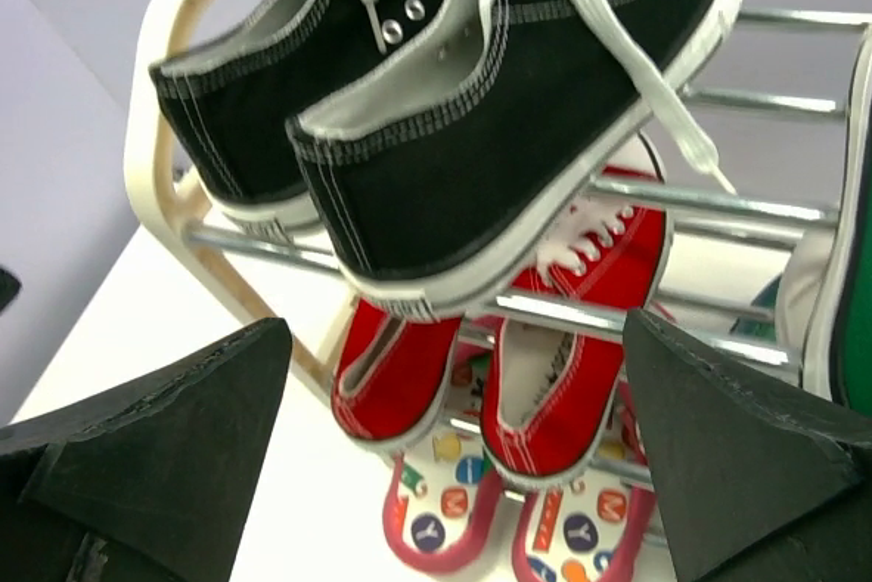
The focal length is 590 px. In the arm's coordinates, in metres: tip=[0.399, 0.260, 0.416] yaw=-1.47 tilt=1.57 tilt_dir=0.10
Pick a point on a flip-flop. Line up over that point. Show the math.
Flip-flop: pixel (576, 550)
Spot straight below the gripper: (551, 576)
Gap right in the picture ≈ 0.019 m
Gap up in the picture ≈ 0.016 m
Picture right, in the arm's axes = (cos(yaw), sin(yaw)) = (cos(-1.47), sin(-1.47)) = (0.101, -0.995)
Picture up, in the arm's axes = (-sin(yaw), cos(yaw)) = (0.995, 0.101)
Move = gap right × picture right + gap up × picture up = 0.019 × (0.101, -0.995) + 0.016 × (0.995, 0.101) = (0.018, -0.017) m
Goal = tip + move = (0.399, 0.260) + (0.018, -0.017) = (0.417, 0.243) m
Distance to move = √(0.018² + (-0.017)²) = 0.025 m
Lined up already (within 0.02 m)? 0.025 ≥ 0.02, so no
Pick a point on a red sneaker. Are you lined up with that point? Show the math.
Red sneaker: pixel (601, 257)
Spot straight below the gripper: (551, 576)
Gap right in the picture ≈ 0.053 m
Gap up in the picture ≈ 0.126 m
Picture right, in the arm's axes = (cos(yaw), sin(yaw)) = (cos(-1.47), sin(-1.47)) = (0.101, -0.995)
Picture up, in the arm's axes = (-sin(yaw), cos(yaw)) = (0.995, 0.101)
Move = gap right × picture right + gap up × picture up = 0.053 × (0.101, -0.995) + 0.126 × (0.995, 0.101) = (0.131, -0.040) m
Goal = tip + move = (0.399, 0.260) + (0.131, -0.040) = (0.530, 0.220) m
Distance to move = √(0.131² + (-0.040)²) = 0.137 m
Lined up (within 0.02 m)? 0.137 ≥ 0.02, so no
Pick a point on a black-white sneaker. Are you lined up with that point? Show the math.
Black-white sneaker: pixel (440, 164)
Spot straight below the gripper: (551, 576)
Gap right in the picture ≈ -0.002 m
Gap up in the picture ≈ 0.047 m
Picture right, in the arm's axes = (cos(yaw), sin(yaw)) = (cos(-1.47), sin(-1.47)) = (0.101, -0.995)
Picture up, in the arm's axes = (-sin(yaw), cos(yaw)) = (0.995, 0.101)
Move = gap right × picture right + gap up × picture up = -0.002 × (0.101, -0.995) + 0.047 × (0.995, 0.101) = (0.047, 0.007) m
Goal = tip + move = (0.399, 0.260) + (0.047, 0.007) = (0.446, 0.267) m
Distance to move = √(0.047² + 0.007²) = 0.048 m
Lined up (within 0.02 m)? 0.048 ≥ 0.02, so no
